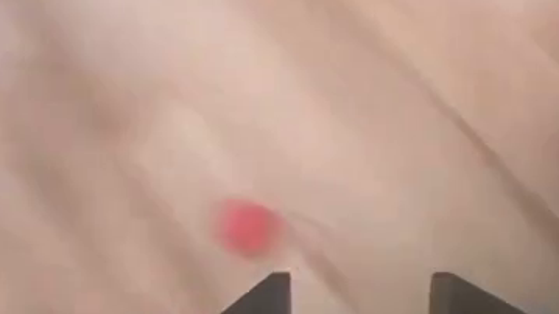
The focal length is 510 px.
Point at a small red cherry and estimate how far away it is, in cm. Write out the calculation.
Position in the image: (249, 224)
Endpoints: (219, 219), (278, 239)
Size in pixels = √((278 − 219)² + (239 − 219)²) = 62 px
Physical size ≈ 3.1 cm
Depth = focal length × physical size / size in pixels = 510 × 3.1 / 62 = 25.5 cm
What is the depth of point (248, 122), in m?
0.25
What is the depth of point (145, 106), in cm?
26.2
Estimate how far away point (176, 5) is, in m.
0.27
